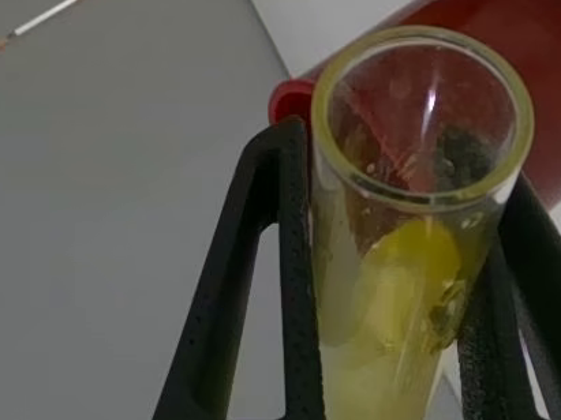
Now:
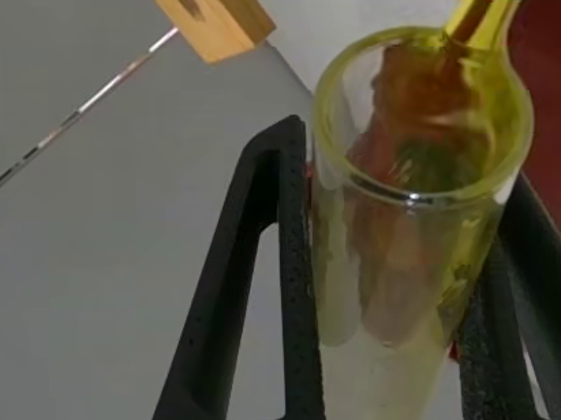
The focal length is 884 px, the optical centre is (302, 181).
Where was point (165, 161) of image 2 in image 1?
[122, 80]
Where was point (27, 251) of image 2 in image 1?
out of view
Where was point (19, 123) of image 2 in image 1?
out of view
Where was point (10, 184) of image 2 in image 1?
out of view
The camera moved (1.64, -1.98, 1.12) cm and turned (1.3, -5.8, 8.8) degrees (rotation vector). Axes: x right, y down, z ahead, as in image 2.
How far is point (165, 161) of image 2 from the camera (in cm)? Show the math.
In image 1: (122, 80)
Lens distortion: small
With the camera's turn undone = (122, 80) rotated by (-1.3, 5.8, -8.8) degrees = (202, 123)
Disparity in y = 123 - 161 = -38 px
Pixels from centre = 123 - 181 = -58 px
Depth = (focal length * move down - pixels from centre * move ahead) / disparity = (884 * (-1.98) - (-58) * 1.12) / (-38) = (-1750.32 - (-64.96)) / (-38) = -1685.36 / (-38) = 44.4 cm
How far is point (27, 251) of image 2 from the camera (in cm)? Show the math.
In image 1: out of view, so can't triangulate
Estimated depth: about 41.8 cm
